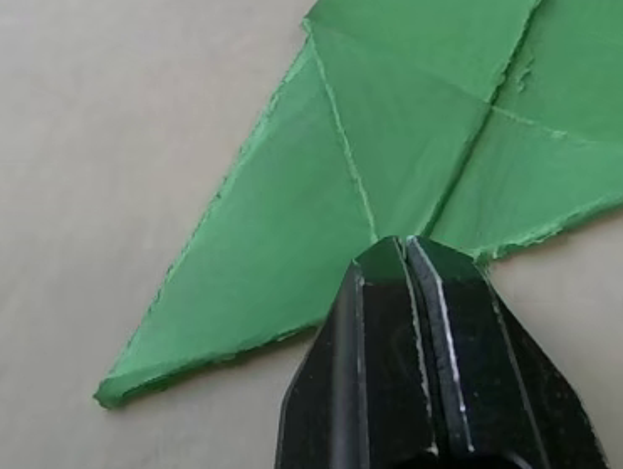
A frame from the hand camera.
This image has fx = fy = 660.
Query: Point 523,293 and point 190,200: distance in meters? Roughly is fine. Reply in plain English.
Result: Somewhere around 0.06 meters.
Query: Along the viewing direction, how far away is point 308,153 in meters? Roughly is fine. Reply in plain English.
Result: I'd say 0.11 meters.
Query: When you look at this photo, can you tell me which of the two, point 501,367 or point 26,281, is positioned farther away from the camera that took it? Reply in plain English.
Result: Point 26,281 lies farther out.
Query: Give the depth of point 225,242 relative to the camera. Measure in meters. Roughly is fine. Reply in plain English.
Result: Close to 0.11 meters.
